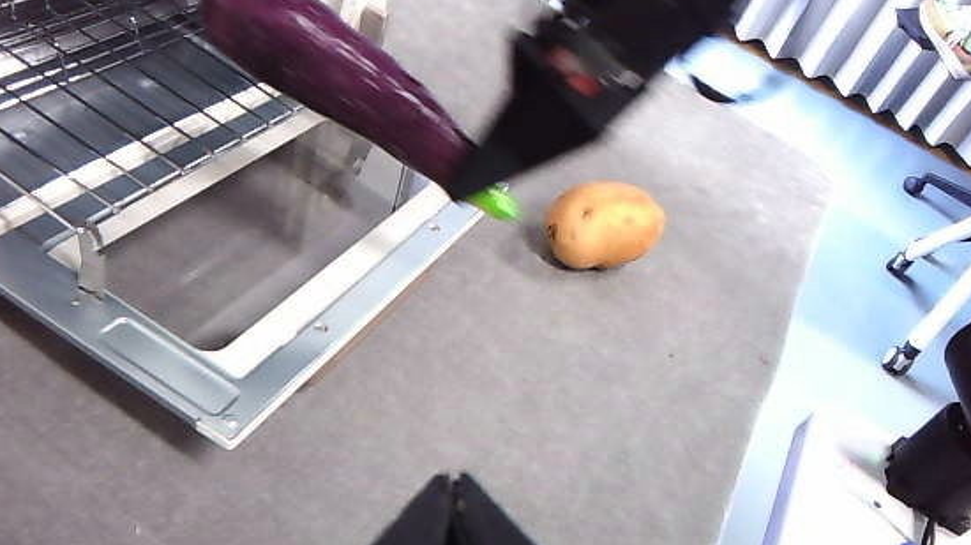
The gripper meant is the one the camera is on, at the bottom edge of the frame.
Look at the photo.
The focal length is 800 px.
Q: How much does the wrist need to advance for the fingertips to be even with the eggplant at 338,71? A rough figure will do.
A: 0.26 metres
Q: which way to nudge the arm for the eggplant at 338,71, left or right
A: left
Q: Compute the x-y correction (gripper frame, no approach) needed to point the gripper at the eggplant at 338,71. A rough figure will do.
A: left: 0.05 metres, then up: 0.06 metres
